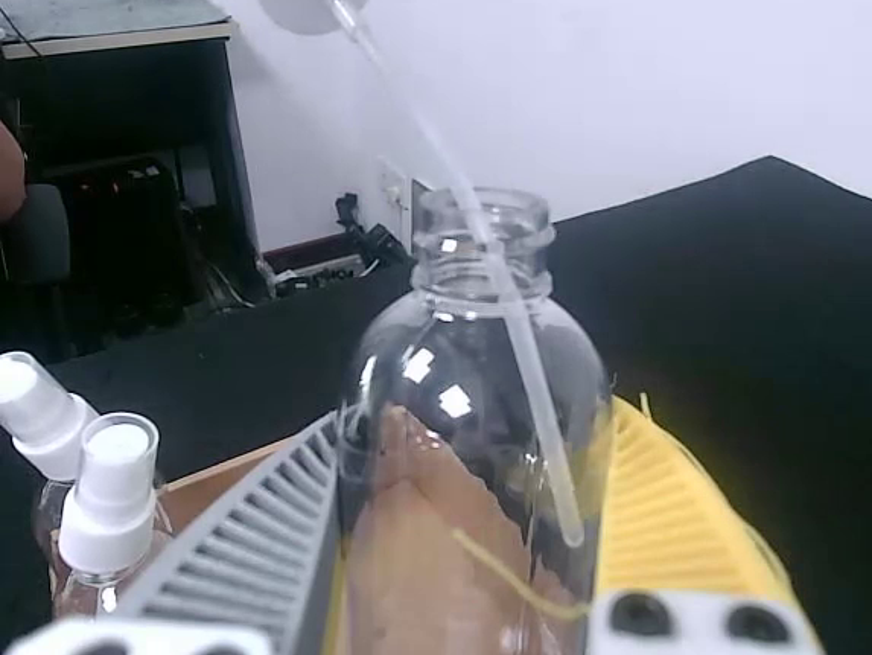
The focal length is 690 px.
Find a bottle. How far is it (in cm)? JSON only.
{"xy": [461, 565], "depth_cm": 10.2}
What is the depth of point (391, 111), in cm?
156.9
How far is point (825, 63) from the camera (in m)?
0.70
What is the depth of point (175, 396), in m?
0.44
